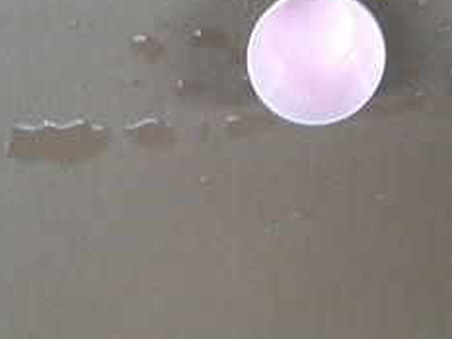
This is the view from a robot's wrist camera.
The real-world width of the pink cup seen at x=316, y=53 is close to 7.7 cm.
